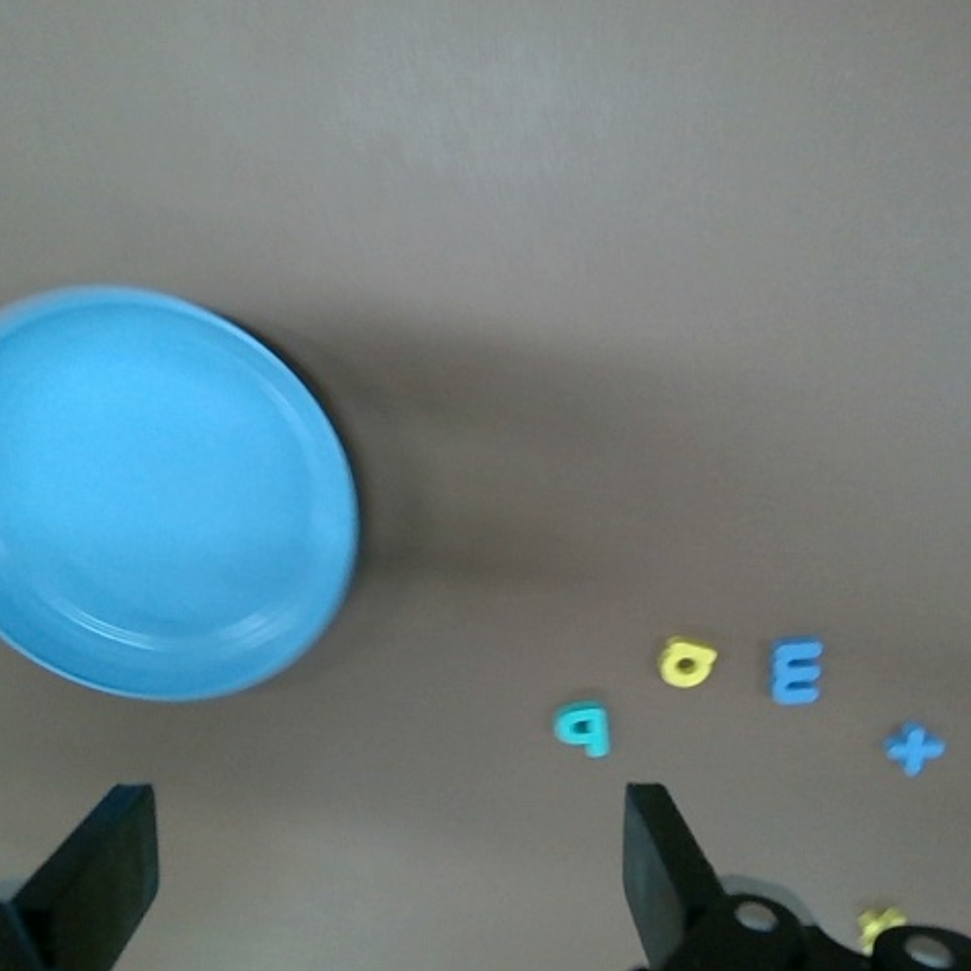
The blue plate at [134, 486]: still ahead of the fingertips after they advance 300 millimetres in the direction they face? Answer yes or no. No
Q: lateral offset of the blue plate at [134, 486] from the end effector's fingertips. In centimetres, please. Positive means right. -13.7
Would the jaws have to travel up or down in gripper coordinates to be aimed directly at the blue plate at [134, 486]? up
